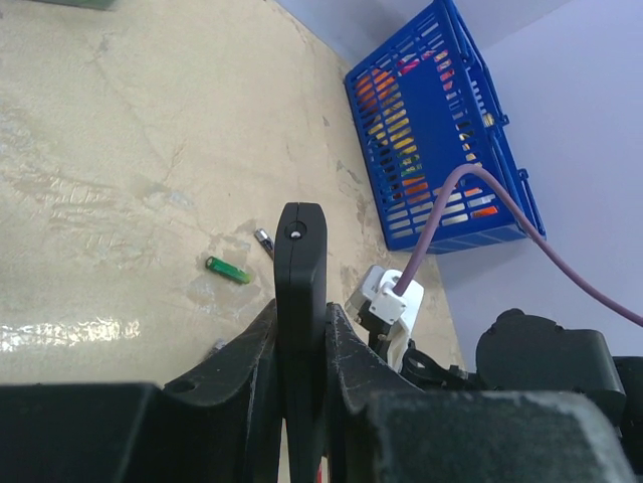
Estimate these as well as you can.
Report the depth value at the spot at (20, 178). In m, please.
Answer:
0.231
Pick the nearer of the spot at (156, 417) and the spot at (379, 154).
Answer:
spot at (156, 417)
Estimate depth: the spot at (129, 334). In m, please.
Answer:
0.256
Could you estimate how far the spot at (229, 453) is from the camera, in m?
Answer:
0.057
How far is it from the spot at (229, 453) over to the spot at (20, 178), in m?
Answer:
0.253
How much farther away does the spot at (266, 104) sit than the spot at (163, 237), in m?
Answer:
0.174
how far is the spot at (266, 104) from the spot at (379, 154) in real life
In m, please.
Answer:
0.235
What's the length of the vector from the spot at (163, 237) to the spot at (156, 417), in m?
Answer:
0.283
